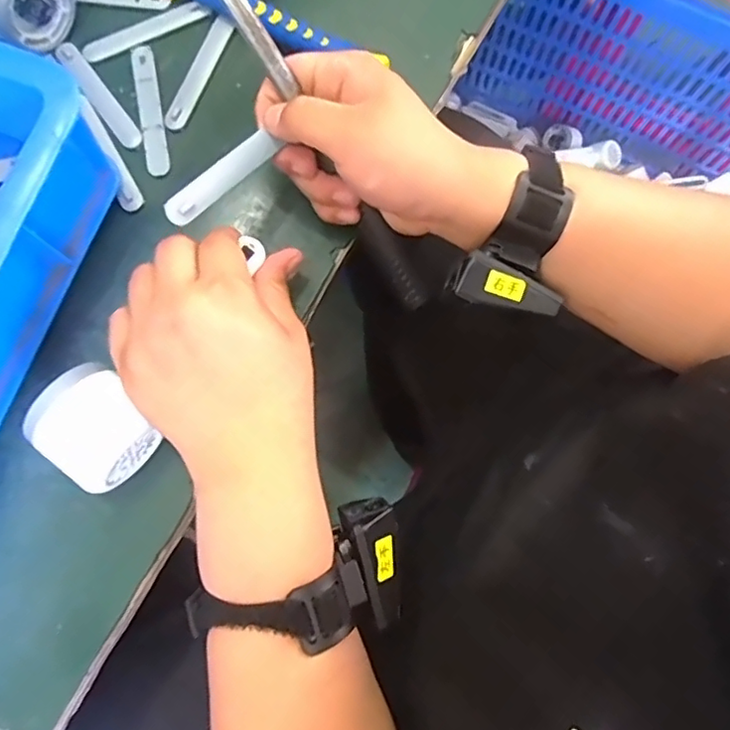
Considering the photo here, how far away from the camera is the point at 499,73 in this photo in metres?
1.10

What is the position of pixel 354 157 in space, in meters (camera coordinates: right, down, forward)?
(-0.006, -0.109, 0.305)

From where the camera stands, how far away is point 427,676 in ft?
1.01

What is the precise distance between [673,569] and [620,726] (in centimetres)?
6.8

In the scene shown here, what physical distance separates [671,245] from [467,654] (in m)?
0.25

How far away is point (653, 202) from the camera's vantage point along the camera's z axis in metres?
0.34

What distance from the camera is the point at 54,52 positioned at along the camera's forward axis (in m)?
0.40

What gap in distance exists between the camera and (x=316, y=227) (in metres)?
0.39

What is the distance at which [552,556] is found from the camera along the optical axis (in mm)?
298

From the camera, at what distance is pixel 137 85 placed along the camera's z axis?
399 millimetres

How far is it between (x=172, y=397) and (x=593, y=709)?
227mm

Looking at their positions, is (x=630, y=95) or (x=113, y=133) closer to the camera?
(x=113, y=133)

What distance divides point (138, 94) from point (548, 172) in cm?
28.0

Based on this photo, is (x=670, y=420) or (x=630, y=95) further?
(x=630, y=95)

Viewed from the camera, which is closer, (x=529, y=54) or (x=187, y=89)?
(x=187, y=89)

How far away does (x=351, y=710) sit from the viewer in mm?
296

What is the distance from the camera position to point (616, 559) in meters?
0.27

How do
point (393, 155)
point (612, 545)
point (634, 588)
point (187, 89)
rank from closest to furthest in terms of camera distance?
point (634, 588)
point (612, 545)
point (393, 155)
point (187, 89)

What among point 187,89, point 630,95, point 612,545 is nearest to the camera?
point 612,545

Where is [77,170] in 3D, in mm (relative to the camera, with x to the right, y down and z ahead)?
(-173, -117, 349)

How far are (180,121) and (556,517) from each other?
13.81 inches

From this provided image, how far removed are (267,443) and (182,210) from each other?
0.13m

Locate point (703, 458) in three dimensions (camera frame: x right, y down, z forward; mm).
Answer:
(157, 43, 268)
